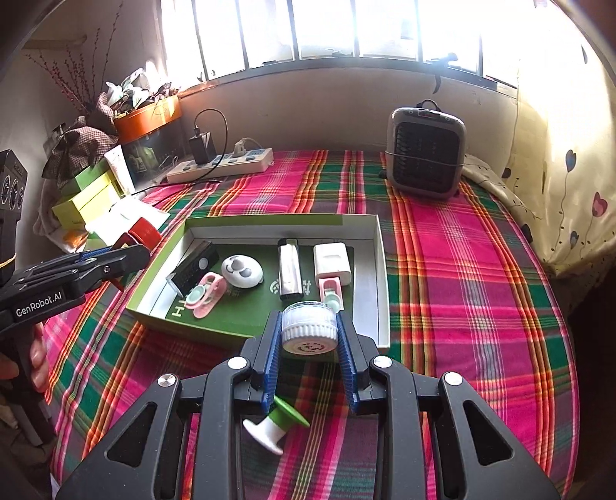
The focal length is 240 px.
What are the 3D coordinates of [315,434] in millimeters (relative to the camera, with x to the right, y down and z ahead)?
(6, 124, 133)

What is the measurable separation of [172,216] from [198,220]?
0.130 metres

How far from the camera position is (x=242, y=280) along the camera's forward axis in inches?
8.56

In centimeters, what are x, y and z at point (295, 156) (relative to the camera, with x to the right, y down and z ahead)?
(-2.5, -22.1, 48.3)

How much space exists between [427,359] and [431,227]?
17.8 centimetres

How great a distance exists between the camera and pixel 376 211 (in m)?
0.308

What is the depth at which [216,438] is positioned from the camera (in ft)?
0.141

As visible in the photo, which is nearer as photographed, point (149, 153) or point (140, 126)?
point (140, 126)

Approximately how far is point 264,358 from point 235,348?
119 millimetres

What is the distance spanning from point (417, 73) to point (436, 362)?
20.59 inches

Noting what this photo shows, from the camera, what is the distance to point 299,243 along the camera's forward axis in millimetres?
270

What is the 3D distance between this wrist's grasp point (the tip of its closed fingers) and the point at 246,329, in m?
0.094

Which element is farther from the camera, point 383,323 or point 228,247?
point 228,247

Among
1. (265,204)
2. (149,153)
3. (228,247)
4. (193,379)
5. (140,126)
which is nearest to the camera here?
(193,379)

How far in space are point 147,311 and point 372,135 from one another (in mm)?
537

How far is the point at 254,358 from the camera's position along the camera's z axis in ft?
0.261

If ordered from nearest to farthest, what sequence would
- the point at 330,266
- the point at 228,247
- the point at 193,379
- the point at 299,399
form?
the point at 193,379 < the point at 299,399 < the point at 330,266 < the point at 228,247

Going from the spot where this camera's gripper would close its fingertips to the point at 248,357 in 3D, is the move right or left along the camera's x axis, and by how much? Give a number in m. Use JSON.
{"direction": "left", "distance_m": 0.023}

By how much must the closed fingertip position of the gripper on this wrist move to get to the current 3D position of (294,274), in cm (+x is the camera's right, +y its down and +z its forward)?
(-1.3, -2.1, 9.6)

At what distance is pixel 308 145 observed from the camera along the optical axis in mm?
539

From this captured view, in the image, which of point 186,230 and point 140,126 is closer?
point 186,230

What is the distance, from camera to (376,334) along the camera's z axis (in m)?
0.184

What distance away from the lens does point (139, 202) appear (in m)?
0.347

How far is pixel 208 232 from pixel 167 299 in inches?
4.09

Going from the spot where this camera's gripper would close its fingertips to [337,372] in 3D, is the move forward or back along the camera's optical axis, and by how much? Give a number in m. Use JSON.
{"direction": "forward", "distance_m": 0.036}

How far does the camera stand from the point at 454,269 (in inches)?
8.76

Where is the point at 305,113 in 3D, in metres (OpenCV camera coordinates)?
(-0.003, -0.343, 0.488)
